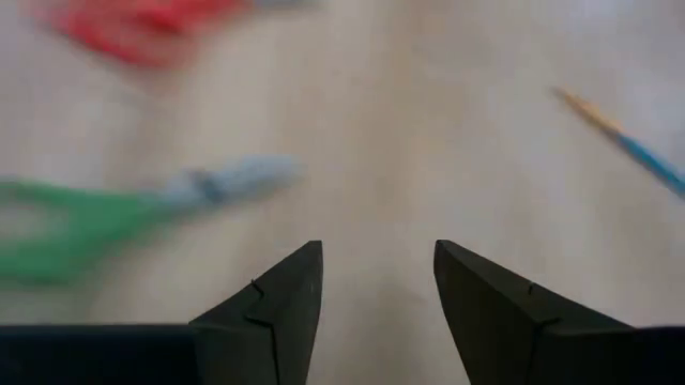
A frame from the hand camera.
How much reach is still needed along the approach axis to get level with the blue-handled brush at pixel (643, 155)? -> 72 mm
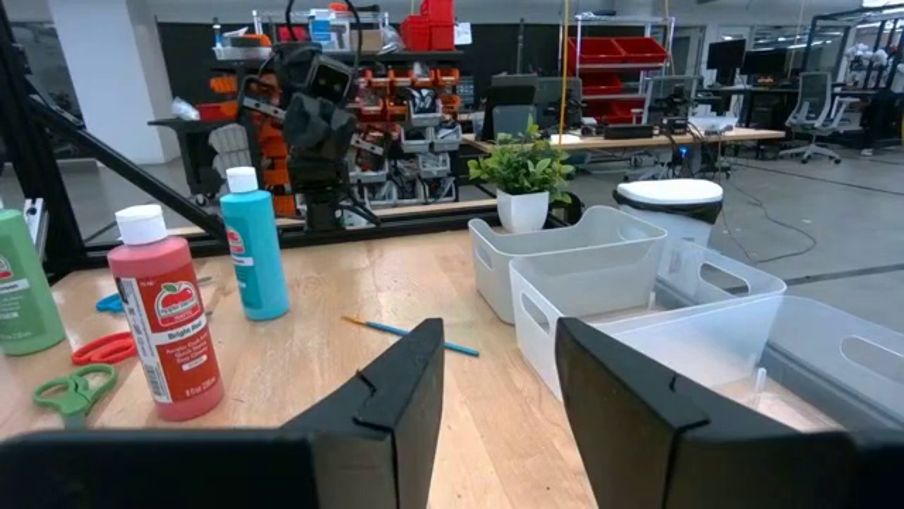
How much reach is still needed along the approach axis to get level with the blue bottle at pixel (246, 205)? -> 346 mm
